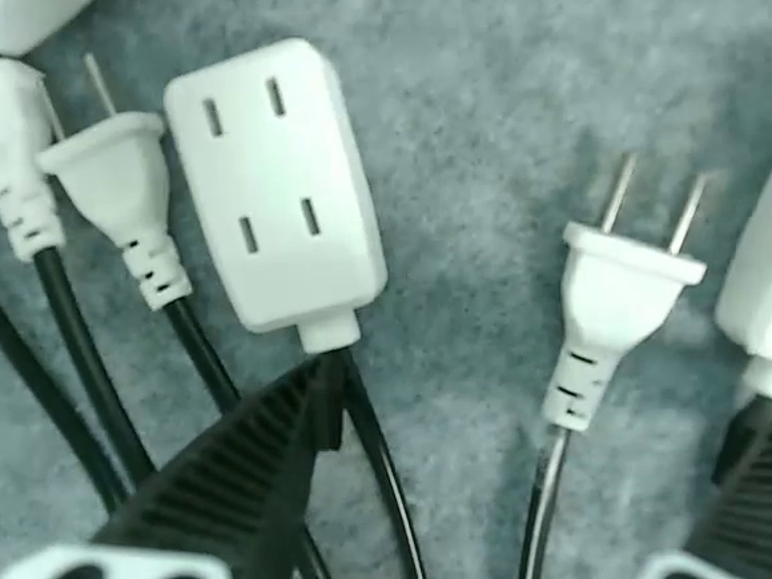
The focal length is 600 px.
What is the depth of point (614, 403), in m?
0.12
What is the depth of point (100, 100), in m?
0.13
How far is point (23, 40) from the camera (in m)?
0.12
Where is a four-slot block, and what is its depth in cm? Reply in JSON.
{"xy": [274, 188], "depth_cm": 10.6}
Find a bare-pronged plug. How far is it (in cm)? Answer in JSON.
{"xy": [619, 292], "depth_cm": 10.9}
